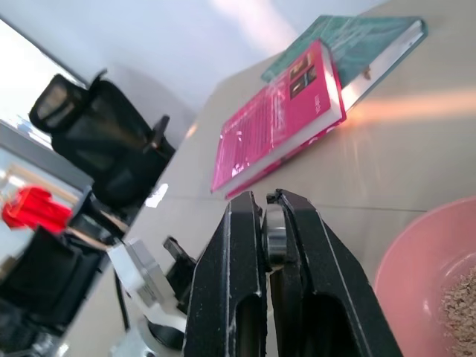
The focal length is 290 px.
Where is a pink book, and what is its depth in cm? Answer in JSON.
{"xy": [298, 108], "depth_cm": 37.2}
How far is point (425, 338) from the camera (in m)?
0.186
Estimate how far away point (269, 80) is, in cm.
55.0
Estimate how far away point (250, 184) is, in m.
0.450
